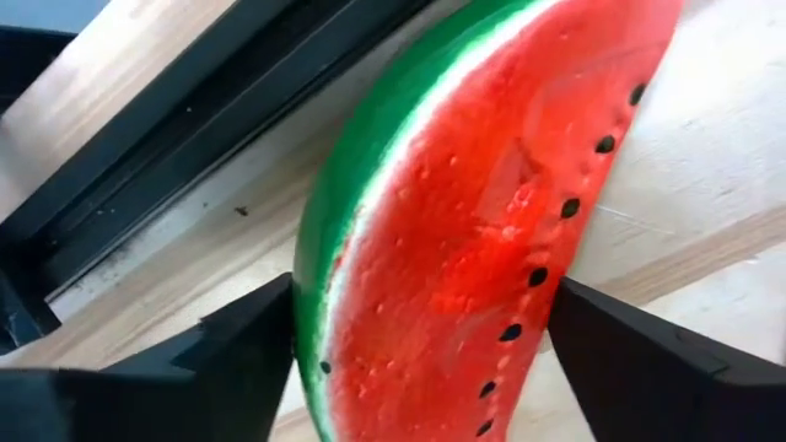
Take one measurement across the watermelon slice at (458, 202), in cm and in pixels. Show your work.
Physical span ~ 5.8 cm
Edge pixels: (334, 150), (575, 251)
Span in the image = sqrt((575 - 334)**2 + (251 - 150)**2) = 261 px
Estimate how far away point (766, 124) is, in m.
0.084
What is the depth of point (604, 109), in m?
0.078
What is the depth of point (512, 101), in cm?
7.1
